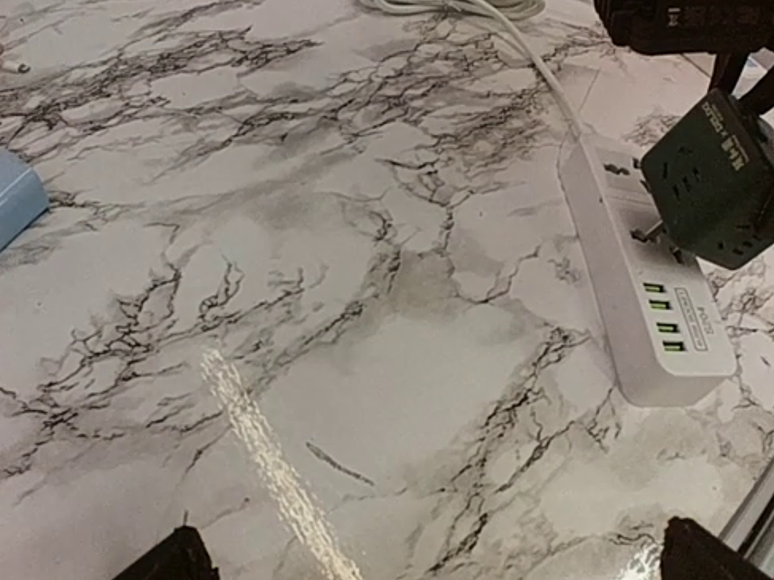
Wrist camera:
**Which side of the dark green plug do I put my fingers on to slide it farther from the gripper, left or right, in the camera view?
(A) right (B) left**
B

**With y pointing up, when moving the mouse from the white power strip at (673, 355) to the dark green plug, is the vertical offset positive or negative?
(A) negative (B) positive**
B

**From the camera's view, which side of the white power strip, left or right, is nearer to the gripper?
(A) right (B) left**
B

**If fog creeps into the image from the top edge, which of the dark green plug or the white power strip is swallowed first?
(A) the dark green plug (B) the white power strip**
A

